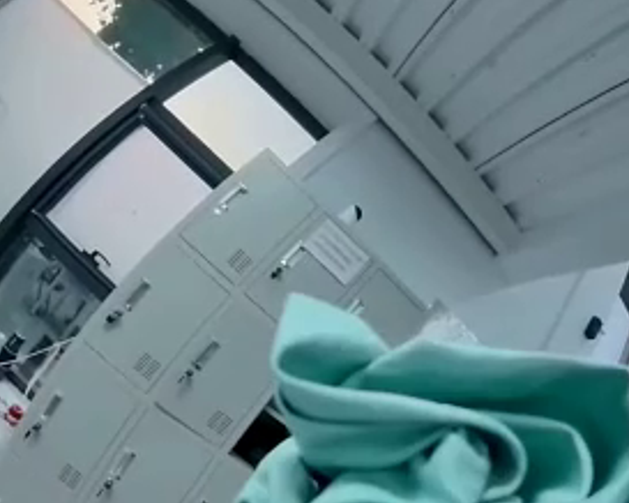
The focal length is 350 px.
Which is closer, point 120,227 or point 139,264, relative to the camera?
point 139,264

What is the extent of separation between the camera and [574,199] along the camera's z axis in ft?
5.439

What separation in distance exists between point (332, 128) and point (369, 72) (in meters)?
0.429

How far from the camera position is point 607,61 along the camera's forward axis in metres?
1.162

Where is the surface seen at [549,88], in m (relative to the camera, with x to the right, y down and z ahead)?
(1.041, -0.861, 1.454)

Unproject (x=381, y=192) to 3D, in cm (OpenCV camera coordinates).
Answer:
(36.7, -34.3, 203.3)

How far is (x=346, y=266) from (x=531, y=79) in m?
1.290

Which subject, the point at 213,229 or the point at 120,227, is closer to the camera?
the point at 213,229

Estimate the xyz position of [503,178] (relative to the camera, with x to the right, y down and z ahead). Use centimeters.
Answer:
(111.1, -50.3, 199.0)

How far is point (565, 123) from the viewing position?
4.852ft

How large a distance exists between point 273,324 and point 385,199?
1119mm

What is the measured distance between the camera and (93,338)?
1076 mm

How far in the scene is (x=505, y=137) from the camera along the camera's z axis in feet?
5.947

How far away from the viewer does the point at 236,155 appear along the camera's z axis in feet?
7.185

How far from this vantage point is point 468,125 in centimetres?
195.7

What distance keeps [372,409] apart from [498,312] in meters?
2.326

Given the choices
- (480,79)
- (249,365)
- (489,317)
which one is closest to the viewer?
(249,365)

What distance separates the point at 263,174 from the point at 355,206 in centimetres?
37.5

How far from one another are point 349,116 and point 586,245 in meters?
1.566

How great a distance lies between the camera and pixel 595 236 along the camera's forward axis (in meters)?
1.439

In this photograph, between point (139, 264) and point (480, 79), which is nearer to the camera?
point (139, 264)

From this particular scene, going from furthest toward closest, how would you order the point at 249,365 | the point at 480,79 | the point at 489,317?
the point at 489,317, the point at 480,79, the point at 249,365

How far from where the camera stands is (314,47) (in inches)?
82.90
